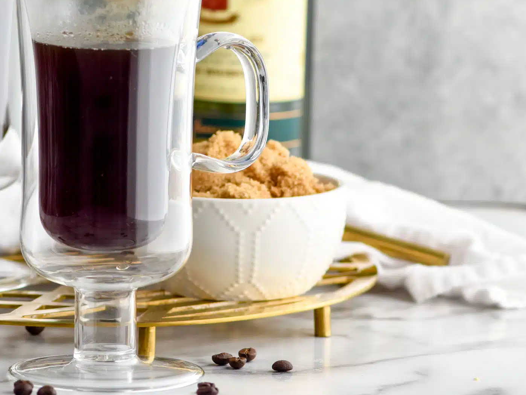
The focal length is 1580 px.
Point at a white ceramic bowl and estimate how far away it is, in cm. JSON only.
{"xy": [261, 245], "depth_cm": 67.8}
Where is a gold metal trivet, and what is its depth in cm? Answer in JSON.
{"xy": [33, 303], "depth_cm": 67.7}
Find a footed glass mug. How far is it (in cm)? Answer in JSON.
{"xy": [115, 157], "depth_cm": 60.4}
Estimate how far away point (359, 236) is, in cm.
78.2
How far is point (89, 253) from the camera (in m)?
0.607
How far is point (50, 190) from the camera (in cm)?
61.4
